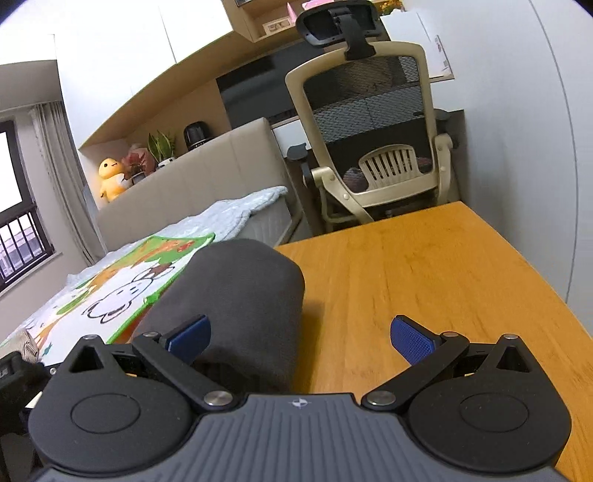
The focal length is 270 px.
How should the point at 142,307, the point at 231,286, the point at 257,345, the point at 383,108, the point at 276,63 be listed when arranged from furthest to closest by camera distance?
the point at 276,63 > the point at 383,108 > the point at 142,307 > the point at 231,286 > the point at 257,345

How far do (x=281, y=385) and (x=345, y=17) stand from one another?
2.857 ft

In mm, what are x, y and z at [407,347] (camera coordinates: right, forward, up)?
(50, 112, -42)

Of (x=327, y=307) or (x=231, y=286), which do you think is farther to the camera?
(x=327, y=307)

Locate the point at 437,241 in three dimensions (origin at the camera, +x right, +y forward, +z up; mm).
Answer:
(161, 289, 14)

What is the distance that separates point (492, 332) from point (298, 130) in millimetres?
1229

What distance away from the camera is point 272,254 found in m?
0.25

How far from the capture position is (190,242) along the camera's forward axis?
0.72 metres

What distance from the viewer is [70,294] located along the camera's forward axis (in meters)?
0.86

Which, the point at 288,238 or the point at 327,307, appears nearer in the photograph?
the point at 327,307

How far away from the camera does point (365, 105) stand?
30.15 inches

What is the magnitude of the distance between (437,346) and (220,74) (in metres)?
2.00

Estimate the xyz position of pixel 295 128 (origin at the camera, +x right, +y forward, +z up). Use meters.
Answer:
(-0.002, 1.201, 0.580)

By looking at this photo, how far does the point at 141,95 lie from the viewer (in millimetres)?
1332

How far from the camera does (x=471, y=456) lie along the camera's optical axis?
0.03 m

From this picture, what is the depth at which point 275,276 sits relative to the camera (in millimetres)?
228

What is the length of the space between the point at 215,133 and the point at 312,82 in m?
1.25

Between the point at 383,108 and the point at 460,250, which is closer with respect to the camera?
the point at 460,250

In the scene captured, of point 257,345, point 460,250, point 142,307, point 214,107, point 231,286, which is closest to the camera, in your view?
point 257,345

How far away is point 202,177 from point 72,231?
1.92 meters

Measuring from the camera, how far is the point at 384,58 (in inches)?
25.44

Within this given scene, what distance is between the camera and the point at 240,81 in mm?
1476

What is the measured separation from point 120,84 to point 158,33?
41.8 cm
